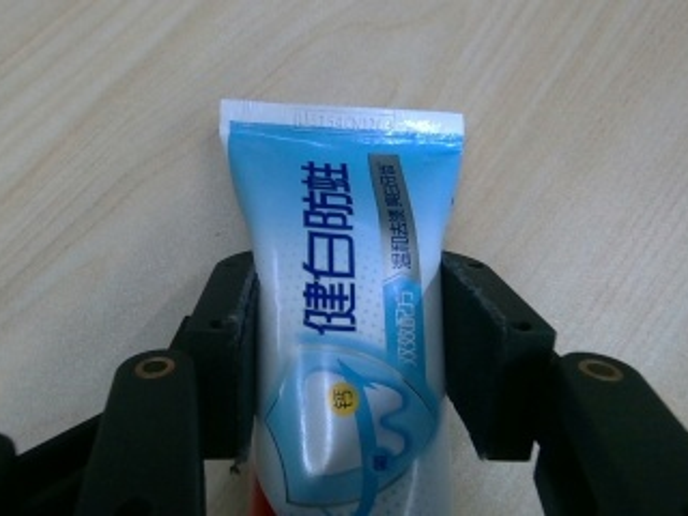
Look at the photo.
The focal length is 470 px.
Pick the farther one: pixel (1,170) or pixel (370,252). Pixel (1,170).
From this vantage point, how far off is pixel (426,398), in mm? 79mm.
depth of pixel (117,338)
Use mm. 107mm.
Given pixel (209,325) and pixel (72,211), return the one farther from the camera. Pixel (72,211).
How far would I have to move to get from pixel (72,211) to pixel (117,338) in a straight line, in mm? 35mm.
